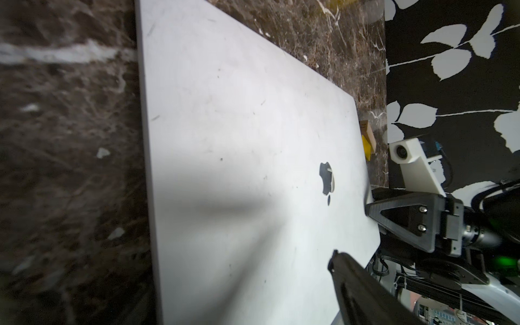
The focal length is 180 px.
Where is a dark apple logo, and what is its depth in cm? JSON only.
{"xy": [325, 171], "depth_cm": 17.5}
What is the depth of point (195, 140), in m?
0.087
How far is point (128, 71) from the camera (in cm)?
8.2
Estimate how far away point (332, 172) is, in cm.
18.6
